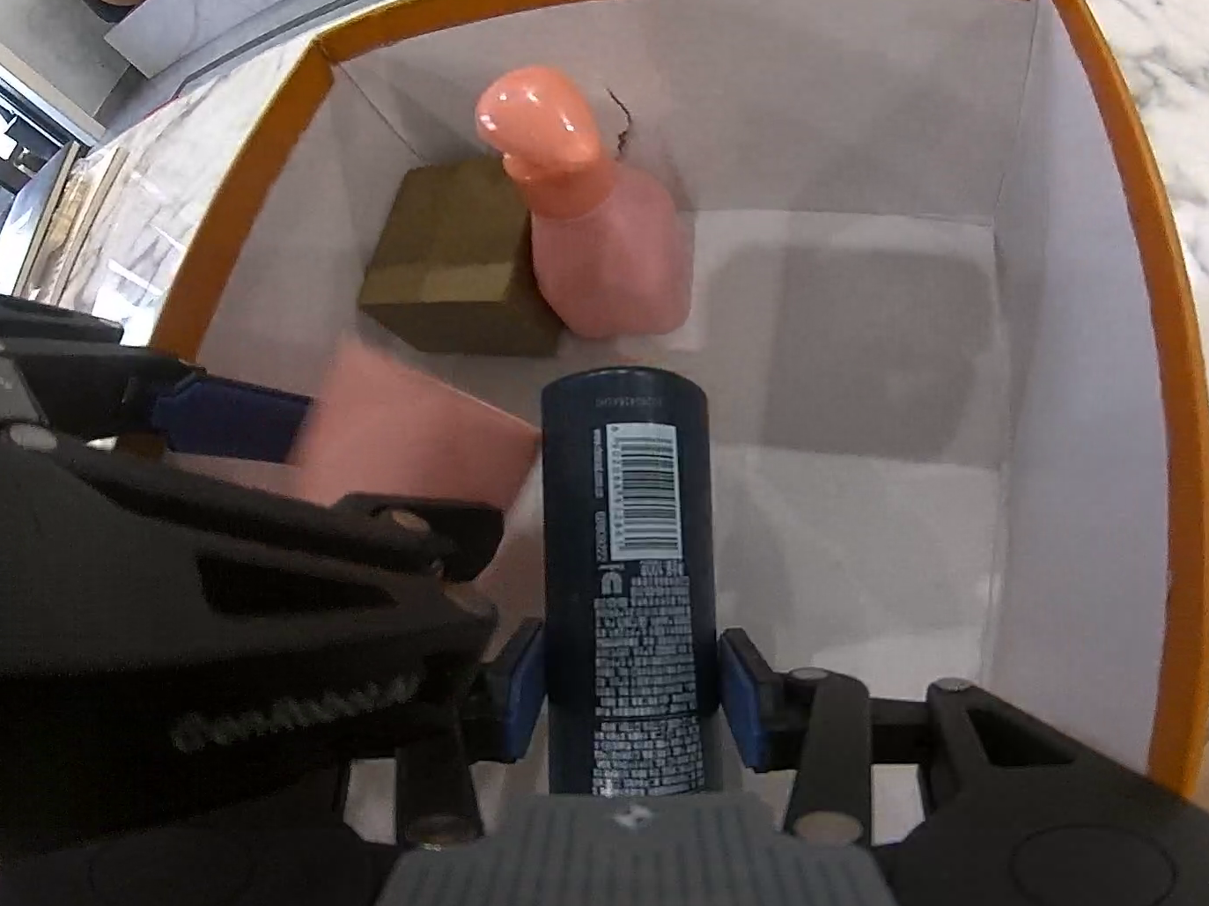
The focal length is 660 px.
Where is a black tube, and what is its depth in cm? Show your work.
Position in the image: (629, 553)
Endpoints: (546, 583), (712, 579)
Apparent size = √((712 − 546)² + (583 − 579)²) = 166 px
Real size ≈ 3.5 cm
Depth = focal length × real size / apparent size = 660 × 3.5 / 166 = 13.9 cm
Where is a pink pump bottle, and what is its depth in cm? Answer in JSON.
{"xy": [604, 231], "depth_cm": 17.1}
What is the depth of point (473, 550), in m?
0.138
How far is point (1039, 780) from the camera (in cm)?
5.9
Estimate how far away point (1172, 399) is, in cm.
7.0
